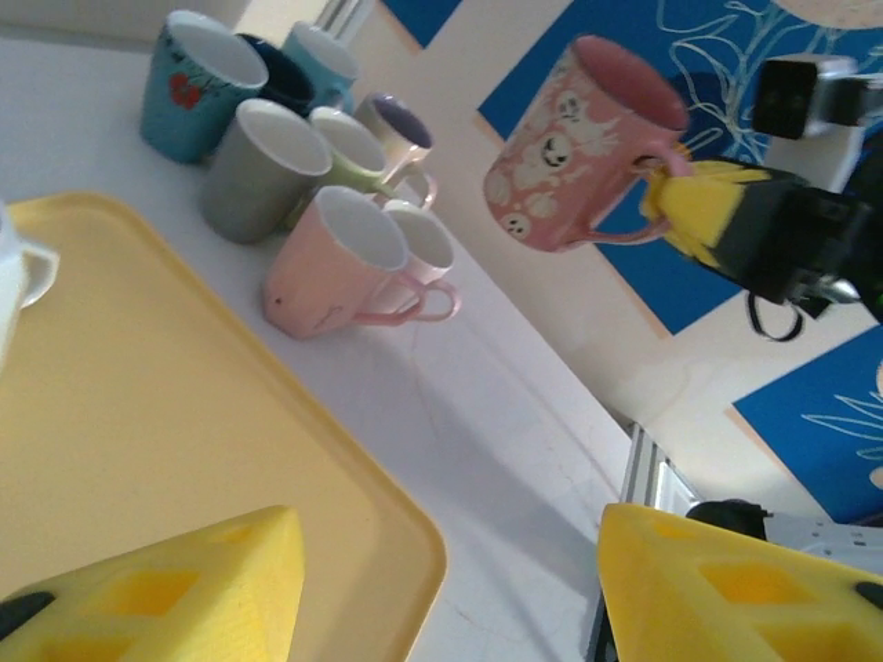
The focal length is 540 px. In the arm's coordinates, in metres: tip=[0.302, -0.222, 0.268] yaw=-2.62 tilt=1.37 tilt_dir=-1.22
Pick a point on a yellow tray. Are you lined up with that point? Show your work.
Yellow tray: at (138, 455)
Going straight down, the gripper lands: below the picture
Offset right in the picture ≈ -0.034 m
Offset up in the picture ≈ 0.141 m
Picture right, in the arm's axes = (cos(yaw), sin(yaw)) = (cos(-2.62), sin(-2.62)) = (-0.867, -0.498)
Picture up, in the arm's axes = (-sin(yaw), cos(yaw)) = (0.498, -0.867)
Move = offset right * picture right + offset up * picture up = -0.034 * (-0.867, -0.498) + 0.141 * (0.498, -0.867) = (0.100, -0.105) m
New position = tip + move = (0.302, -0.222) + (0.100, -0.105) = (0.402, -0.327) m
Length of the move = sqrt(0.100^2 + (-0.105)^2) = 0.145 m
Lined up (within 0.02 m)? 0.145 >= 0.02, so no
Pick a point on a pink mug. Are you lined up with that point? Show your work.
Pink mug: at (588, 137)
Going straight down, the gripper lands: below the picture
Offset right in the picture ≈ 0.084 m
Offset up in the picture ≈ 0.263 m
Picture right, in the arm's axes = (cos(yaw), sin(yaw)) = (cos(-2.62), sin(-2.62)) = (-0.867, -0.498)
Picture up, in the arm's axes = (-sin(yaw), cos(yaw)) = (0.498, -0.867)
Move = offset right * picture right + offset up * picture up = 0.084 * (-0.867, -0.498) + 0.263 * (0.498, -0.867) = (0.058, -0.270) m
New position = tip + move = (0.302, -0.222) + (0.058, -0.270) = (0.360, -0.492) m
Length of the move = sqrt(0.058^2 + (-0.270)^2) = 0.276 m
Lined up (within 0.02 m)? 0.276 >= 0.02, so no
